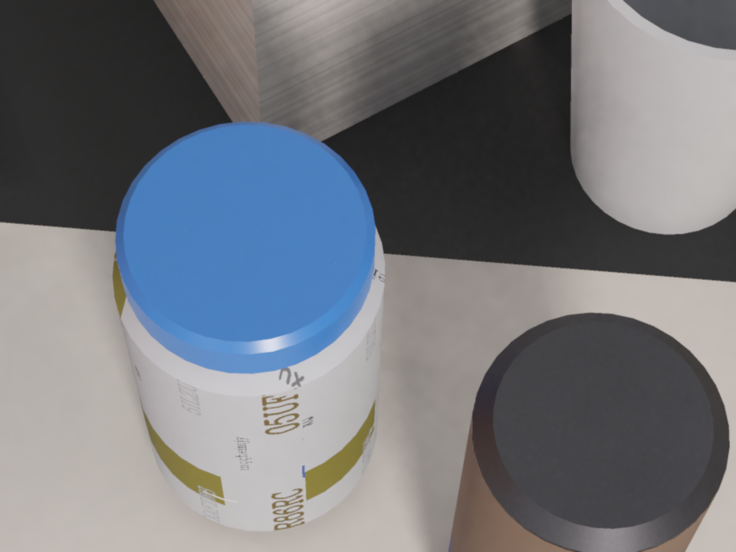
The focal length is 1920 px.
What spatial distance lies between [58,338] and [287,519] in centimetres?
8.9

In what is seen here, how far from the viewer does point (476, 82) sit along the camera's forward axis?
58.1 centimetres

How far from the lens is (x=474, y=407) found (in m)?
0.40

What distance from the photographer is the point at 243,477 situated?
18.69 inches

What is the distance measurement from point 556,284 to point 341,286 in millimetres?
149

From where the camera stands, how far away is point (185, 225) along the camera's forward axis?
422 mm

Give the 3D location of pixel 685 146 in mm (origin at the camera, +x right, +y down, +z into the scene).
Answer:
(83, -34, 500)

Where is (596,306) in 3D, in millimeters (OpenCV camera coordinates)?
(65, 9, 550)

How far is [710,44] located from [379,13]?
103mm

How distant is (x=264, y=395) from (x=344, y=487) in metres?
0.09

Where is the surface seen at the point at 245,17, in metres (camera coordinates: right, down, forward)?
(-0.032, -0.067, 0.500)

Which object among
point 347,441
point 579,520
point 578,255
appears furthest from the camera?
point 578,255

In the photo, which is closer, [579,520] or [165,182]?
[579,520]

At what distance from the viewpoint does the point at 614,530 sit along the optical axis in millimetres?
381

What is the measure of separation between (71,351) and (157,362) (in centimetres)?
11.8

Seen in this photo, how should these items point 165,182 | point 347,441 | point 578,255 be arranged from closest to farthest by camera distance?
point 165,182 → point 347,441 → point 578,255

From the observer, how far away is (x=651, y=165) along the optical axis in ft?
1.70

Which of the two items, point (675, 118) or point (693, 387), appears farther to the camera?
point (675, 118)

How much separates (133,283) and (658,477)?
0.12 metres

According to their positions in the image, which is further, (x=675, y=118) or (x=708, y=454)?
(x=675, y=118)

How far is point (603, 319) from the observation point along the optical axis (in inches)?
15.84

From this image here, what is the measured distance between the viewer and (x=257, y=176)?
427mm

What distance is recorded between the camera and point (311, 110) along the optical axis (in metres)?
0.55
